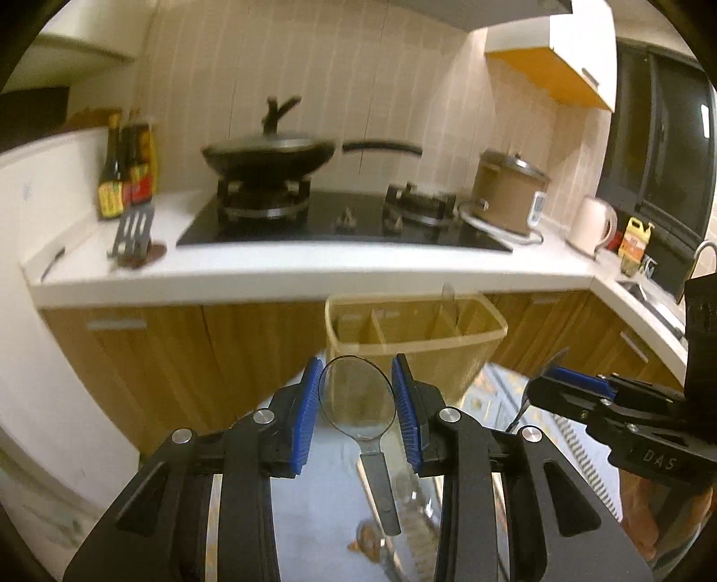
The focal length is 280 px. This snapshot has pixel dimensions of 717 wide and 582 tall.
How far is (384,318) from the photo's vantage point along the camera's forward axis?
30.0cm

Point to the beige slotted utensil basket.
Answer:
[486, 329]

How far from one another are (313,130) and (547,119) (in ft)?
3.742

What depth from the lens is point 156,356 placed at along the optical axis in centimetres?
40.0

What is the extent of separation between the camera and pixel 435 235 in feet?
1.919

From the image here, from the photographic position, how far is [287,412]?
83mm

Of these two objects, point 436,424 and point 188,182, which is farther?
point 188,182

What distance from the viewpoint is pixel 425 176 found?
0.964 meters

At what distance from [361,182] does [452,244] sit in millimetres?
503

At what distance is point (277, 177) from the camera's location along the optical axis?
522 millimetres

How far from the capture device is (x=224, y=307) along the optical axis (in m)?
0.394

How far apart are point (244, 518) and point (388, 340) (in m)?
0.285

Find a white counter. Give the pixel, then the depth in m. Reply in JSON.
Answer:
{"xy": [269, 269], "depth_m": 0.369}

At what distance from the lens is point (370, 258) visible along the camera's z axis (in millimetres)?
440

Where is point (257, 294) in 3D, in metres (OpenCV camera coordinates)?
(-0.146, -0.003, 0.382)

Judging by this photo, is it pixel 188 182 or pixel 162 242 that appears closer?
pixel 162 242

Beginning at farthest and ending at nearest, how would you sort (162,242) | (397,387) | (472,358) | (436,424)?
1. (162,242)
2. (472,358)
3. (397,387)
4. (436,424)

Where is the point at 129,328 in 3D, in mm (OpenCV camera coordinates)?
(-392, 55, 350)

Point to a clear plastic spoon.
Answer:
(359, 399)

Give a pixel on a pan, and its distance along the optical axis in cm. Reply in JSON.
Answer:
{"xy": [269, 157], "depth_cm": 45.1}

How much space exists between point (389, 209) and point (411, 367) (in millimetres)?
538
